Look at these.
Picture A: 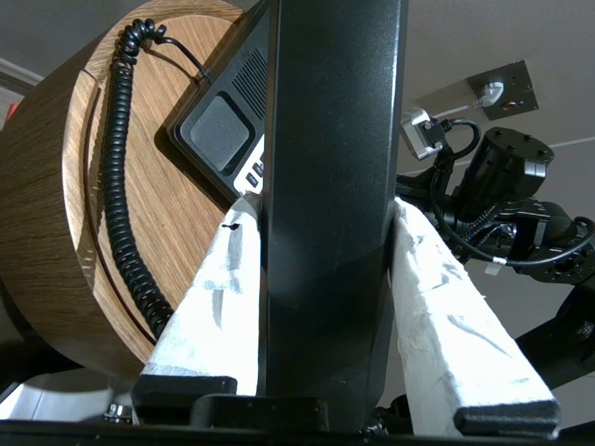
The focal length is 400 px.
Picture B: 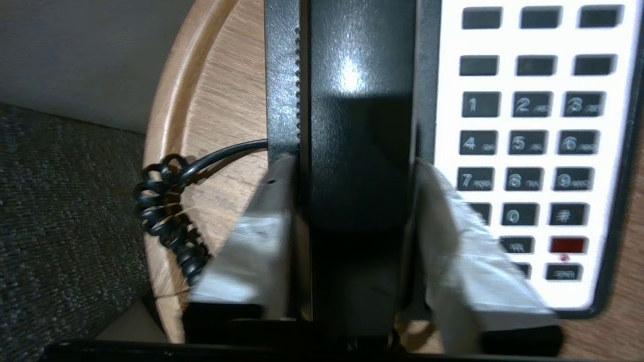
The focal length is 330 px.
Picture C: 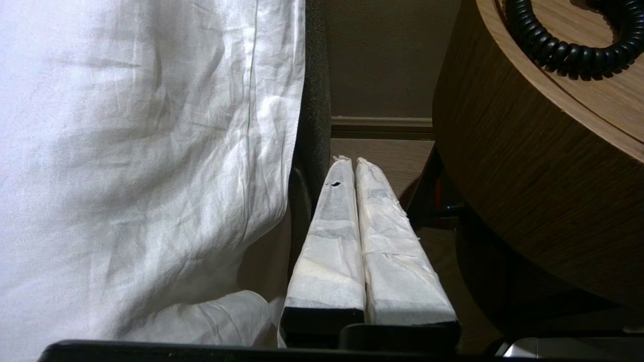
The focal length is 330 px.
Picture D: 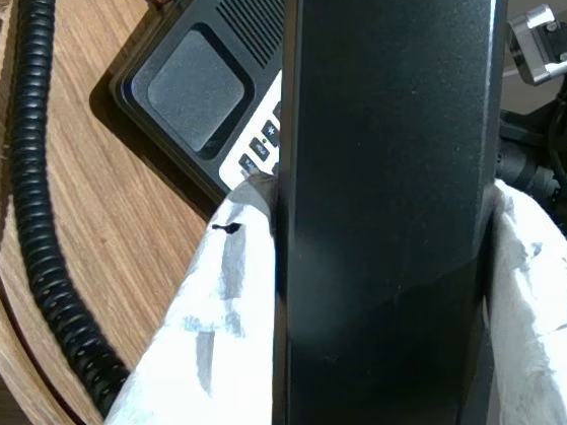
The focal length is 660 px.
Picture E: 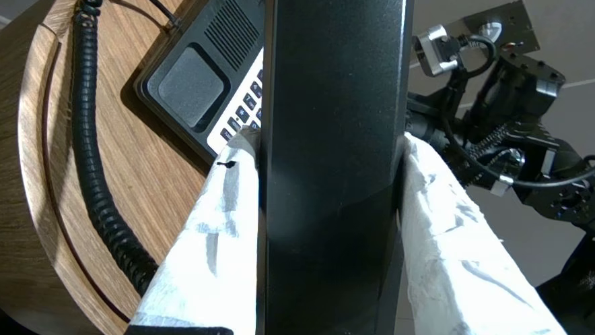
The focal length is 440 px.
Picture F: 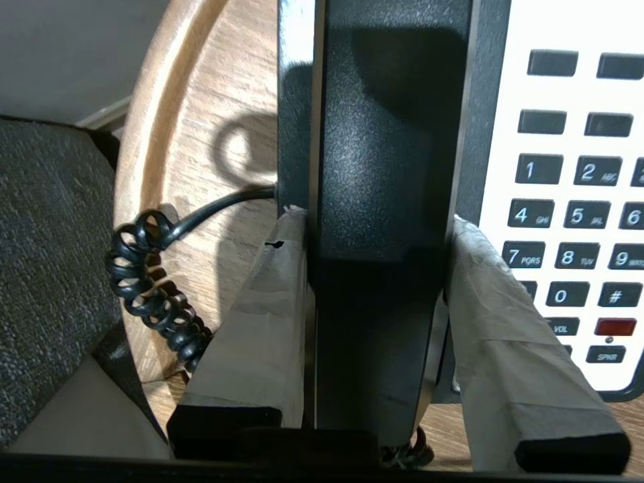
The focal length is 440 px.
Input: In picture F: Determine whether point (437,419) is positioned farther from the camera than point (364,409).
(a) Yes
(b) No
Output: (a)
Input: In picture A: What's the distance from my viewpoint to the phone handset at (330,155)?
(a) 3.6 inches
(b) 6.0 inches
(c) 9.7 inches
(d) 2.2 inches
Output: (a)
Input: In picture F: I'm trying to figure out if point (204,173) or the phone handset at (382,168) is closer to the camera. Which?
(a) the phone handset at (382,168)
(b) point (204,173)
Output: (a)
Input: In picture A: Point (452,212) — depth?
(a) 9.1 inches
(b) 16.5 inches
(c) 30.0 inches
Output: (b)
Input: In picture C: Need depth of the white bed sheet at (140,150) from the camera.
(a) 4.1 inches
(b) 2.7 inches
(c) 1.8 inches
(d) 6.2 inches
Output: (d)
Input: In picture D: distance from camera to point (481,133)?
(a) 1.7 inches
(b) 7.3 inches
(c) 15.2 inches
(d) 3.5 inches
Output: (d)
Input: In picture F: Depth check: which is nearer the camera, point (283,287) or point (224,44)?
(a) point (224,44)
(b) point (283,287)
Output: (b)
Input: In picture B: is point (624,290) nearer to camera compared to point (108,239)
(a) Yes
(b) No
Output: (a)
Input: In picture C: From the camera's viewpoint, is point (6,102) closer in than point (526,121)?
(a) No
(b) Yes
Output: (b)
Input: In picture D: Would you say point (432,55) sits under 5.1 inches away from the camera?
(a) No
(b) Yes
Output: (b)
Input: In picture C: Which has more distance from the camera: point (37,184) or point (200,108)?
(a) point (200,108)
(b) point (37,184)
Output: (a)
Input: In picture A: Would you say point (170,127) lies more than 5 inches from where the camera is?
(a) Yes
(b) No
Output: (a)
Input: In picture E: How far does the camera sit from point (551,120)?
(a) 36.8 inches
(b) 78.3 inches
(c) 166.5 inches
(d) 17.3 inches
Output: (a)
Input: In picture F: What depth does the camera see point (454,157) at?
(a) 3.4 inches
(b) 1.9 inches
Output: (a)
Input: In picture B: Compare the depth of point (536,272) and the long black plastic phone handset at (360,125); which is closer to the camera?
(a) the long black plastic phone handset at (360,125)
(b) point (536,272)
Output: (a)
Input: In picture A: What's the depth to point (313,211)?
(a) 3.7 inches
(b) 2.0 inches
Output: (a)
